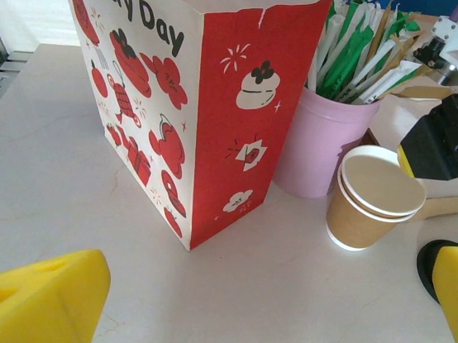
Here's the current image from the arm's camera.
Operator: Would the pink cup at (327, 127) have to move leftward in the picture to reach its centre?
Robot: yes
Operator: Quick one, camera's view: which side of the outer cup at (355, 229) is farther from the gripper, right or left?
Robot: right
